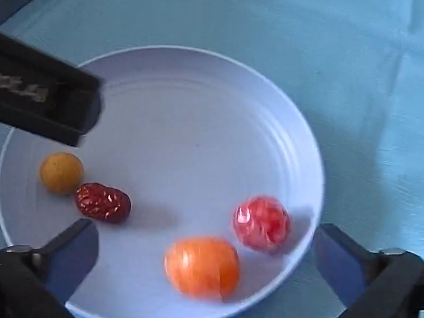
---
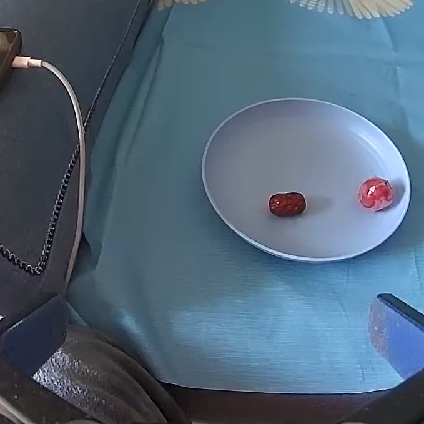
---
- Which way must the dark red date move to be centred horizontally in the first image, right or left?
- right
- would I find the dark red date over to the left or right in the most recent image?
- right
